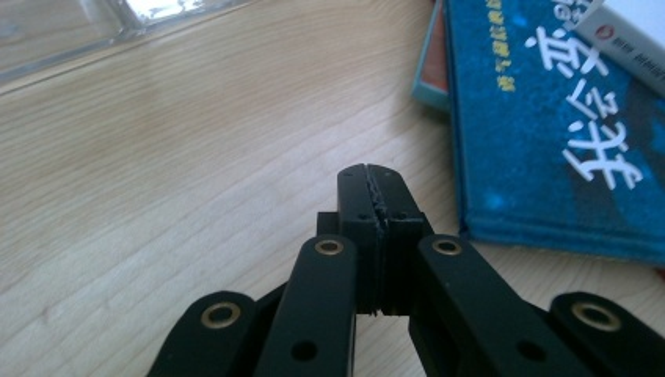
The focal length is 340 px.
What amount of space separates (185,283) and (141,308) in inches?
0.60

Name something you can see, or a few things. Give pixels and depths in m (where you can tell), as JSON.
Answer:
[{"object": "clear acrylic divider rack", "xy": [94, 24]}, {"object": "large blue book", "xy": [549, 118], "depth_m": 0.138}]

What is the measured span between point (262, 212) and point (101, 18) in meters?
0.112

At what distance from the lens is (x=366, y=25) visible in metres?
0.175

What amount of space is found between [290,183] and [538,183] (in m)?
0.094

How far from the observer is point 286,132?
14.5 centimetres

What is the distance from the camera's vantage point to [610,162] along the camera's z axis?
13.6 centimetres

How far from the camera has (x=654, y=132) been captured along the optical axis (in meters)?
0.147

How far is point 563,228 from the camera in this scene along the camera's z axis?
0.121 metres

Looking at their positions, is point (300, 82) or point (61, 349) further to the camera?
point (300, 82)

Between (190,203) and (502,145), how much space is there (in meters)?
0.119

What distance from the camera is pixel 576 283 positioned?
14.6 cm

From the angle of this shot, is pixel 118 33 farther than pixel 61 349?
Yes

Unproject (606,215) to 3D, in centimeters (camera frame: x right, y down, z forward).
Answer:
(10.2, 1.0, 12.6)

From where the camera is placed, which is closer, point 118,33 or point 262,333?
point 262,333

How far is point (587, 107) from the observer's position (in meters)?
0.144

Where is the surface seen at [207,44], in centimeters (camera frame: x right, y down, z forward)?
(-5.6, -6.5, 15.2)

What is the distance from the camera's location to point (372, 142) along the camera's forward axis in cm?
15.1
